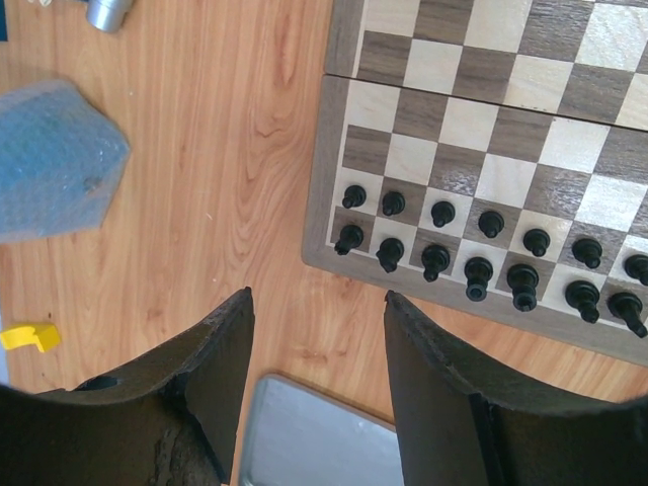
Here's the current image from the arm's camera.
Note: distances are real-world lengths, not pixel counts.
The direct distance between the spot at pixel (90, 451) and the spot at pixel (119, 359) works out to 52.8 cm.
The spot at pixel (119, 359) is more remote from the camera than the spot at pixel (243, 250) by 11.7 cm.
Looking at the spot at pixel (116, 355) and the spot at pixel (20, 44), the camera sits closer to the spot at pixel (20, 44).
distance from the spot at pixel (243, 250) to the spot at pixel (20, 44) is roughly 28.5 cm
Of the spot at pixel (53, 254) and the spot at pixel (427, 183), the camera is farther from the spot at pixel (53, 254).
